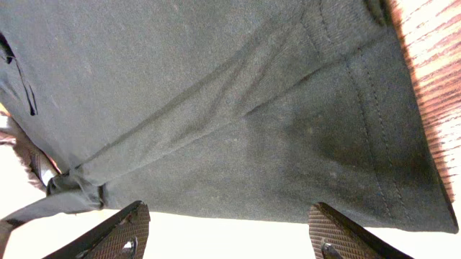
Q: does the black fabric near (227,108) fall within 150 millimetres of gripper tips
True or false?
A: true
